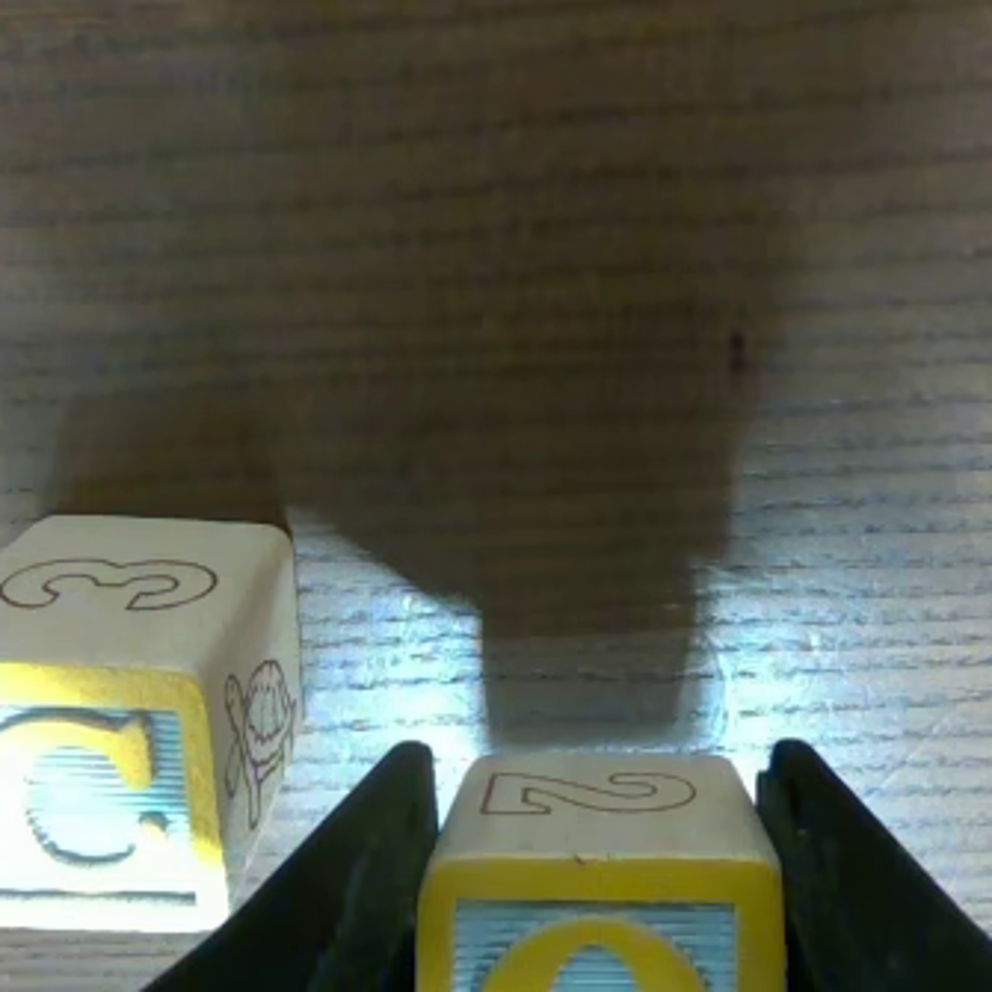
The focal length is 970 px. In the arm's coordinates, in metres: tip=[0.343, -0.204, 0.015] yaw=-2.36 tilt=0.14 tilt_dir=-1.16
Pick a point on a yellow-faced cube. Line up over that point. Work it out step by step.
Yellow-faced cube: pixel (599, 889)
Where the gripper would land: (567, 673)
Error right in the image ≈ 0.001 m
Error up in the image ≈ 0.008 m (measured parallel to the ground, though from here the point appears below the landing spot)
Image right, in the arm's axes = (cos(yaw), sin(yaw)) = (cos(-2.36), sin(-2.36)) = (-0.710, -0.704)
Image up, in the arm's axes = (-sin(yaw), cos(yaw)) = (0.704, -0.710)
Move = error right · image right + error up · image up = 0.001 · (-0.710, -0.704) + 0.008 · (0.704, -0.710) = (0.005, -0.006) m
Target = tip + move = (0.343, -0.204) + (0.005, -0.006) = (0.348, -0.210) m
Distance to move = √(0.005² + (-0.006)²) = 0.008 m
Lined up before the move (within 0.02 m)? 0.008 < 0.02, so yes
